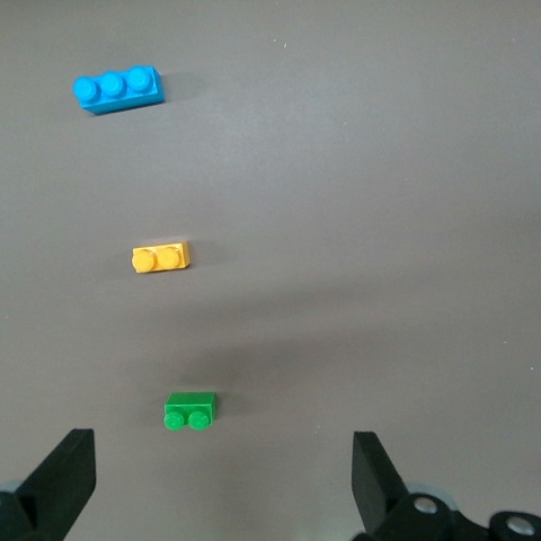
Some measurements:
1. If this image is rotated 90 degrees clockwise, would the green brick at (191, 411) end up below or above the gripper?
Above.
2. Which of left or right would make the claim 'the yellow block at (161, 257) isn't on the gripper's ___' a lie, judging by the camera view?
Left.
